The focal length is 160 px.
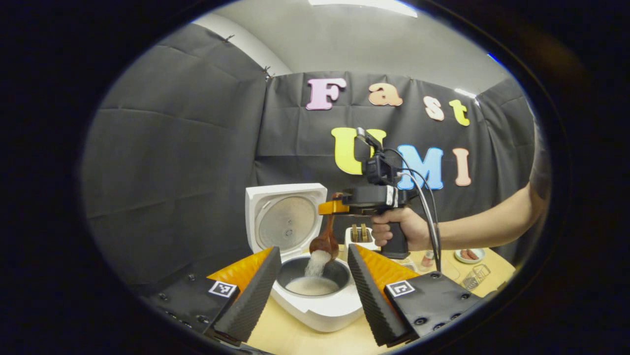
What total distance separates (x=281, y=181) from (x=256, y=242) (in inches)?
26.88

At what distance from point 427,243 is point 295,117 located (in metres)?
1.075

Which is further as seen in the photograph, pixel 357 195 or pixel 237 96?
pixel 237 96

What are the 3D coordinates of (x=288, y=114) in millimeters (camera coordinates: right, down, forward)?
(-197, -529, 1020)

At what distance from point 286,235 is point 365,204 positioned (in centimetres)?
29.9

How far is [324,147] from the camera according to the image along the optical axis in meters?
0.990

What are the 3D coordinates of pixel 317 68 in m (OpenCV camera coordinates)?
(0.034, -2.211, 2.112)

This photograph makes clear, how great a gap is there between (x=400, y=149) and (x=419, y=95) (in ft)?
1.906

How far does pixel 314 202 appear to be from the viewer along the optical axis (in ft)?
1.554

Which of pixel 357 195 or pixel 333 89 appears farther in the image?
pixel 333 89

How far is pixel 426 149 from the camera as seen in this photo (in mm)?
876

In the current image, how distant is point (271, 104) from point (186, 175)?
0.834 metres

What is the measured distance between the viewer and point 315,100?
1001 mm

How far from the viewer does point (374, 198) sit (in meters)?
0.224

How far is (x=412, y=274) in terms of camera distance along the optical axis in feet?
0.247

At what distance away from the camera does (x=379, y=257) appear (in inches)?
4.42

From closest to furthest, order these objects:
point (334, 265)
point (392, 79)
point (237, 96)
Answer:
point (334, 265) < point (237, 96) < point (392, 79)

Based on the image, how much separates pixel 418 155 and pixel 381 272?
3.472 feet

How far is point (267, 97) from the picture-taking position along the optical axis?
102.7 cm

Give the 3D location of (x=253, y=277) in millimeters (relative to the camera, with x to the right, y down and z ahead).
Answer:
(-44, 80, 85)

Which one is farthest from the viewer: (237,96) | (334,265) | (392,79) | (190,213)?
(392,79)

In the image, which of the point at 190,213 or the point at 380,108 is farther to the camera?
the point at 380,108

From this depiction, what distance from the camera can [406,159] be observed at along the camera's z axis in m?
0.902
